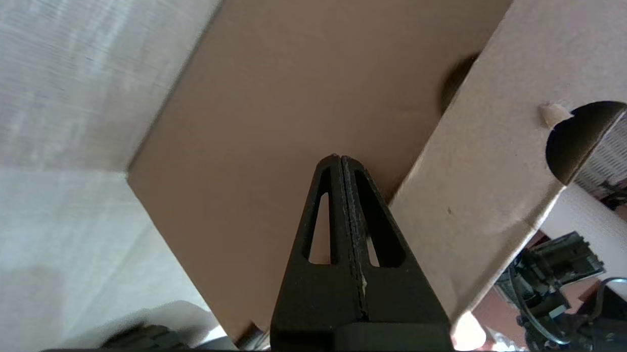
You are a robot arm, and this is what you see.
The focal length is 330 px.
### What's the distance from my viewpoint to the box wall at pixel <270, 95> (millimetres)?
roughly 155 mm

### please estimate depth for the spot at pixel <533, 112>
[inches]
roughly 4.0 in

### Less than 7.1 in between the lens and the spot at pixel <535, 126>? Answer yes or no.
yes

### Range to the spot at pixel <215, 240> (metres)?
roughly 0.167 m

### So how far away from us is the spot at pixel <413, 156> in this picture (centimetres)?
roughly 11.8 cm

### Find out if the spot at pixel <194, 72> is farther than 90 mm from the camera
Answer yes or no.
yes

